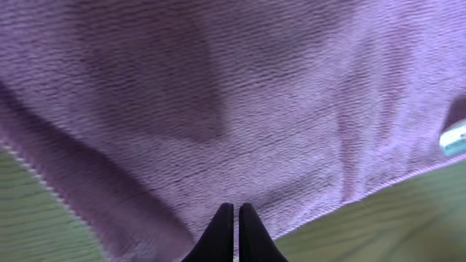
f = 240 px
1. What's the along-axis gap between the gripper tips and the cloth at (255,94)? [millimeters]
Something like 45 mm.
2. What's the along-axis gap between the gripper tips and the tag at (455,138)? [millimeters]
Something like 82 mm.
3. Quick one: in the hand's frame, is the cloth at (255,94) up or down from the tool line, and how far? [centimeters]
Move the gripper 3.6 cm up.
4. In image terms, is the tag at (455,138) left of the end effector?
No.
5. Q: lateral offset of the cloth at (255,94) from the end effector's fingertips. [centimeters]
Roughly 1.1 cm to the right.
